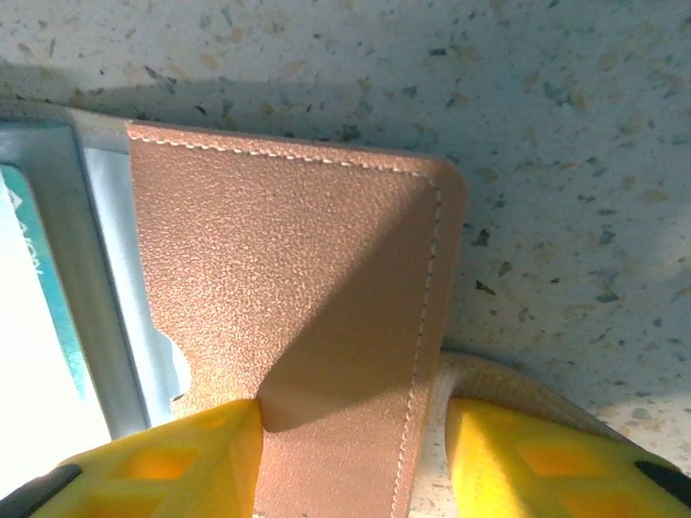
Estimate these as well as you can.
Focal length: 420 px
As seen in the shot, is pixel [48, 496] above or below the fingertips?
below

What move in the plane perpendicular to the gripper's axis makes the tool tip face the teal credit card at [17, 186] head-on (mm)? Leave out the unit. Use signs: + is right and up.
-63, 51

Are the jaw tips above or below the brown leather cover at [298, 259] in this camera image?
below

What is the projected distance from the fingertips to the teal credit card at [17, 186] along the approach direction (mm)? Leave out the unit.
8

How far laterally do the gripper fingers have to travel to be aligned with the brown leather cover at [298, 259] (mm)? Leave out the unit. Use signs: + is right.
-10

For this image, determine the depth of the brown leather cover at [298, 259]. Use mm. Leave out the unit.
75

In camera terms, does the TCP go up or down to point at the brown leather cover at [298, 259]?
up

